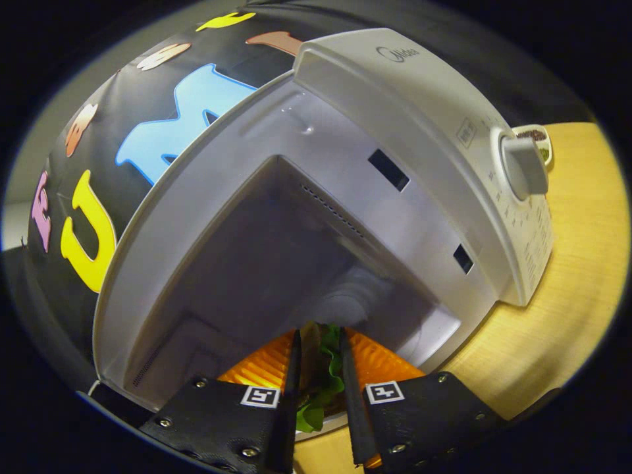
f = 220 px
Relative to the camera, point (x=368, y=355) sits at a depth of 9.5 cm.
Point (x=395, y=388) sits 5.8 cm from the camera.
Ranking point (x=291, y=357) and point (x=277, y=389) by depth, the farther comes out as point (x=291, y=357).
